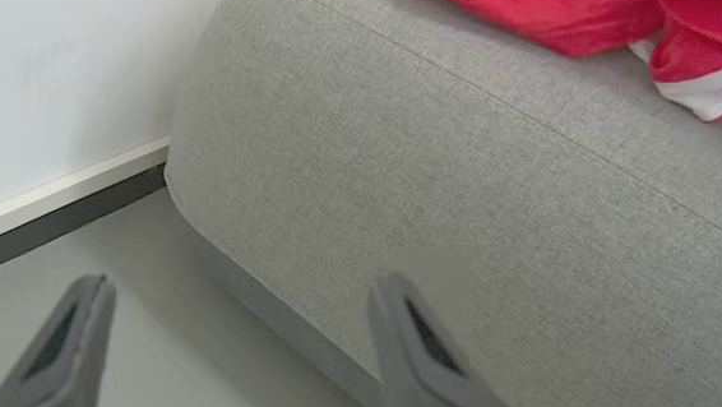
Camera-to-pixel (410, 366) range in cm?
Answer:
about 8.7 cm
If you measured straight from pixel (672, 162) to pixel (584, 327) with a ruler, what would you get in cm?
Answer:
about 10.1 cm
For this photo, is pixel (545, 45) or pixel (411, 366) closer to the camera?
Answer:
pixel (411, 366)
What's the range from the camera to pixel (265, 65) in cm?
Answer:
about 44.2 cm
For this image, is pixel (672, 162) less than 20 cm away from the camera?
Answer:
no
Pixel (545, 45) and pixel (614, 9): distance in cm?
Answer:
about 4.0 cm
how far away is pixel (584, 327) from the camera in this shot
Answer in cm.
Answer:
about 37.9 cm
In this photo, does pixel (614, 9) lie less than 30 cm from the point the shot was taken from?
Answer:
no
